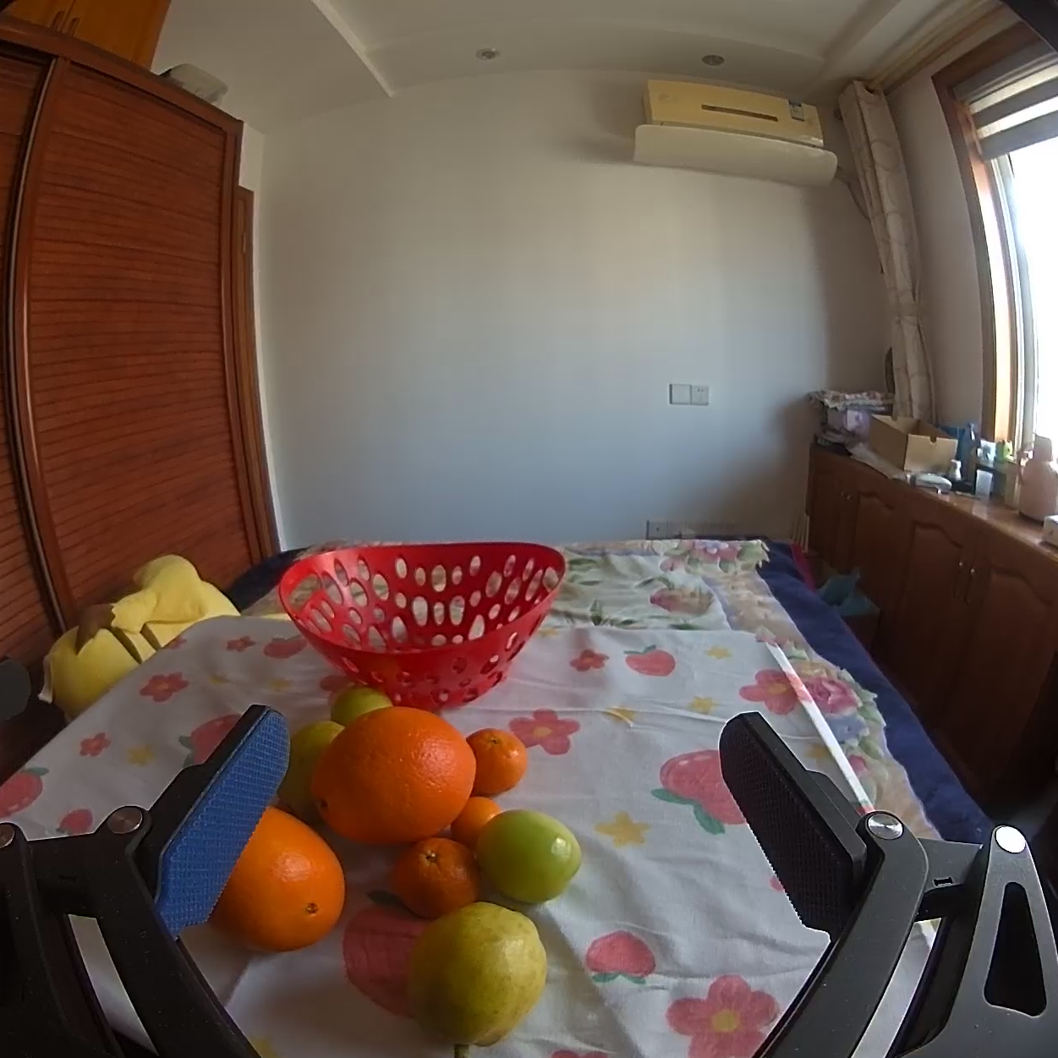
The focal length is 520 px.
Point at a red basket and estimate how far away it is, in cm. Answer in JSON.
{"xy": [426, 616], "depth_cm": 53.7}
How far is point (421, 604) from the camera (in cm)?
53.9
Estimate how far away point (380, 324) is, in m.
2.07
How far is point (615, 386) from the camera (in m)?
2.06
